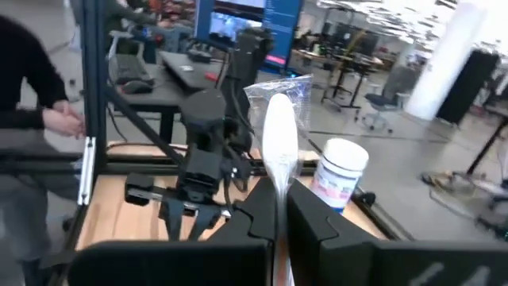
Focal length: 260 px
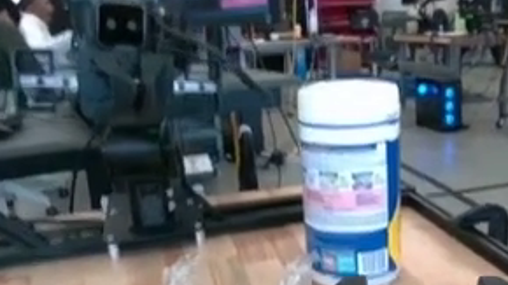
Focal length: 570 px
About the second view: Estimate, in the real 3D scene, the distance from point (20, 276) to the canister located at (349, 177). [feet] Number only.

1.4

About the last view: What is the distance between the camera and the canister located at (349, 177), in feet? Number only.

1.8

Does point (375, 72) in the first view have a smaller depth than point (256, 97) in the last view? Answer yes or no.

No

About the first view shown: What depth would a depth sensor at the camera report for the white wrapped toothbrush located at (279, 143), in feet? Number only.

0.3

